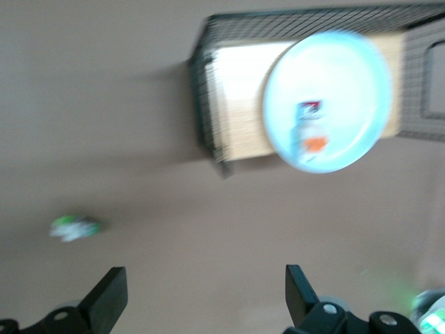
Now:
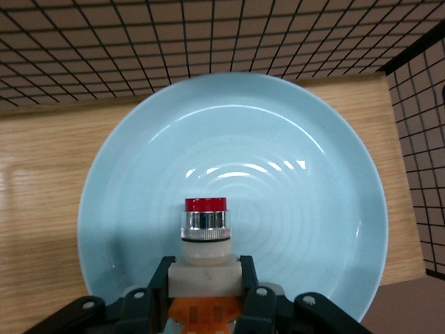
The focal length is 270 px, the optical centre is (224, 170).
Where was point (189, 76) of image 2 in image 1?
[318, 31]
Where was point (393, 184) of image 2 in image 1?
[395, 92]
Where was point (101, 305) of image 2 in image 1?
on the gripper
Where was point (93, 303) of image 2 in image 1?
on the gripper
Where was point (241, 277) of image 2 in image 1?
on the gripper
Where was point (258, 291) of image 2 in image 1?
on the gripper
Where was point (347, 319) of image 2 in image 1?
on the gripper
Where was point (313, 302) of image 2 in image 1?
on the gripper
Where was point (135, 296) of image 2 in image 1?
on the gripper
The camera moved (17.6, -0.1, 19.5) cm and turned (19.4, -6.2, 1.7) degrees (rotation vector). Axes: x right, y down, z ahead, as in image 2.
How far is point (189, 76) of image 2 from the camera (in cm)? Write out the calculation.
In image 1: (318, 31)
Lens distortion: small
Without the rotation = (318, 31) rotated by (-19.4, 6.2, -1.7) degrees = (337, 127)
Shift in x = 337 - 189 = 148 px
Pixels from centre = 337 - 224 = 113 px
Depth = (focal length * move right - pixels from centre * move ahead) / shift = (270 * 17.6 - 113 * 19.5) / 148 = (4752 - 2203.5) / 148 = 2548.5 / 148 = 17.2 cm
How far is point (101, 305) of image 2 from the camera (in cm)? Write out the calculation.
In image 1: it moves with the camera, so can't triangulate
Depth ~ 10.8 cm
